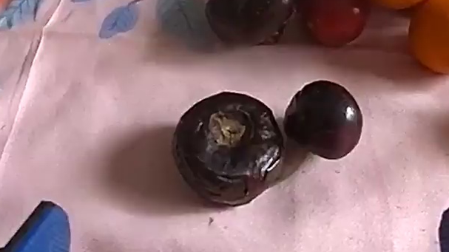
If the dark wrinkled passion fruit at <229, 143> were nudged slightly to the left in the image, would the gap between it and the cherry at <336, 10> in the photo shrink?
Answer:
no
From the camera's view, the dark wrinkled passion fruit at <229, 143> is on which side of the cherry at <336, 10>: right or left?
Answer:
left
